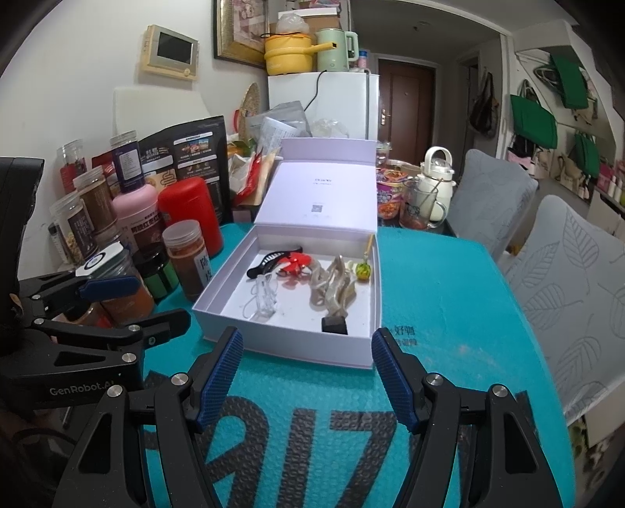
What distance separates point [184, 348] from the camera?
284 mm
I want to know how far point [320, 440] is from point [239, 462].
85 mm
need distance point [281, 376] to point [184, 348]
140 mm
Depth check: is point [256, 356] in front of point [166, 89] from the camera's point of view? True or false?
true
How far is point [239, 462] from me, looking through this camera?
171 mm
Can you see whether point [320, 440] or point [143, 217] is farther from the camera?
point [143, 217]
